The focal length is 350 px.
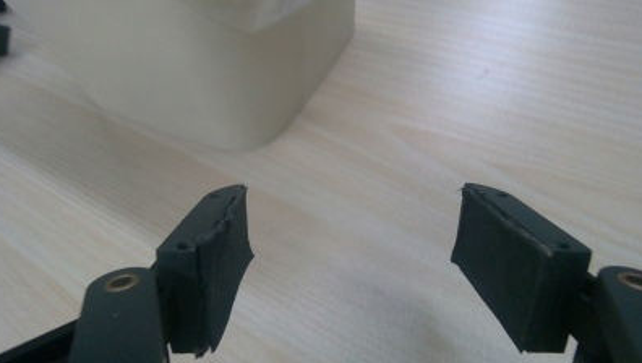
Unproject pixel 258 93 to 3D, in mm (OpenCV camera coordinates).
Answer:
(-28, -40, 160)

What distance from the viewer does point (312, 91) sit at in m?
0.204

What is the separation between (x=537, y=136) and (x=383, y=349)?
12.9cm

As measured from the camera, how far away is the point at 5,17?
29.6 cm

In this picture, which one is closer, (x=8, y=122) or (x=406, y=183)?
(x=406, y=183)

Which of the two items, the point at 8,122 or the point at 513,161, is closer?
the point at 513,161

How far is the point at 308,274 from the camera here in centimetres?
14.5

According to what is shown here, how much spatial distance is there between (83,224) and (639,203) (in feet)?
0.828

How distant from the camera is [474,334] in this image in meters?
0.127

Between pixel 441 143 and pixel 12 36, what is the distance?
335 millimetres

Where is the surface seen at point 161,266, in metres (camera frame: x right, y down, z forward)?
(-0.030, 0.016, 0.067)

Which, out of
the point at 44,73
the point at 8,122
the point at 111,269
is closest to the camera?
the point at 111,269

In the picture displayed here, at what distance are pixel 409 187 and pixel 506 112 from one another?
7.3cm

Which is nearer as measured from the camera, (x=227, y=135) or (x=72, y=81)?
(x=227, y=135)

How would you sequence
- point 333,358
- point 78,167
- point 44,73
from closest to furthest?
point 333,358 → point 78,167 → point 44,73

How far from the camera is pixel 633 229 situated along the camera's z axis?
144mm

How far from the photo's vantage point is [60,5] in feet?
0.479

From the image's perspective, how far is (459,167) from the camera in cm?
16.9

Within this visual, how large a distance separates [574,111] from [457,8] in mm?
112

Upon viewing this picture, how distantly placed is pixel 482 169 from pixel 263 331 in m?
0.122

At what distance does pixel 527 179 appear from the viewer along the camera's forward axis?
162mm

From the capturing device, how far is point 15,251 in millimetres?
163

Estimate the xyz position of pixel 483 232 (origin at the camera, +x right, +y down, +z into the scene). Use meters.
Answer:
(0.040, 0.012, 0.086)
